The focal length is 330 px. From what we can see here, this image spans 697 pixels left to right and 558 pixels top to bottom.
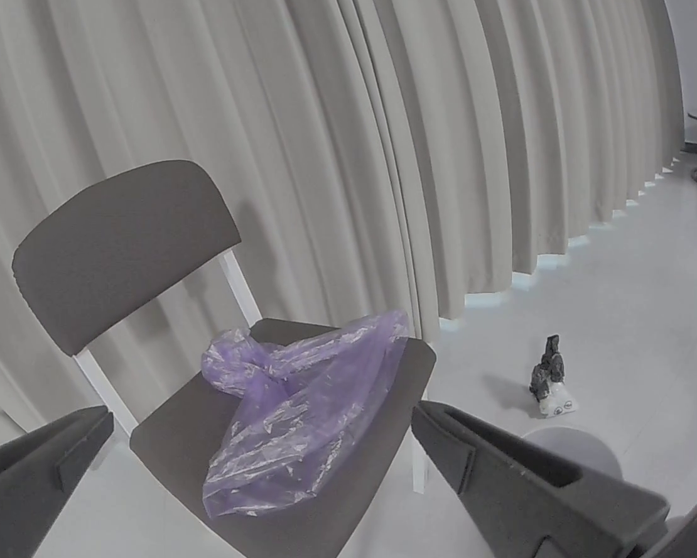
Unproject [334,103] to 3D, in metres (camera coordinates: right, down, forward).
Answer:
(-0.018, -0.454, 0.786)

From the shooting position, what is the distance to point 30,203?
0.524 m

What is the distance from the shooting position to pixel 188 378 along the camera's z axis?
0.861 meters

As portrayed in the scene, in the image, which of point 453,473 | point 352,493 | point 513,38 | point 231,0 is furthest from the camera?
point 513,38

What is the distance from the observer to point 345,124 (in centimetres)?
80.1

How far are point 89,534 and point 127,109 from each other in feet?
3.768

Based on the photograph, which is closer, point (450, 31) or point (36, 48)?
point (36, 48)

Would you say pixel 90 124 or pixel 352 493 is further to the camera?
pixel 90 124

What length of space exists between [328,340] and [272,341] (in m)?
0.146

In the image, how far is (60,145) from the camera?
19.41 inches

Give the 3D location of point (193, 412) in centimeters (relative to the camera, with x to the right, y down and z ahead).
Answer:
(-23.0, 21.6, 45.2)

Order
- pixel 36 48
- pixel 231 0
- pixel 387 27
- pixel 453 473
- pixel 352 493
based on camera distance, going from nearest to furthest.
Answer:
pixel 453 473
pixel 352 493
pixel 36 48
pixel 231 0
pixel 387 27

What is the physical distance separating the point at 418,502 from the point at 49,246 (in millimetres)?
883

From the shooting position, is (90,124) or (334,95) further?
(334,95)

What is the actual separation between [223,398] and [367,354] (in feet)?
0.770

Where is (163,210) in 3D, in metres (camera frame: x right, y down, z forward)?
(-0.306, -0.114, 0.478)

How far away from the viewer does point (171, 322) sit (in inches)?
32.04

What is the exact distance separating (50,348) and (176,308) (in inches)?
16.66

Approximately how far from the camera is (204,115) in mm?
660

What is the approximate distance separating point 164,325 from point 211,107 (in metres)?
0.593

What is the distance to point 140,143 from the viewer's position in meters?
0.583

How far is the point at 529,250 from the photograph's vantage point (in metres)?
1.265

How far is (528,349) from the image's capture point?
104.0 centimetres
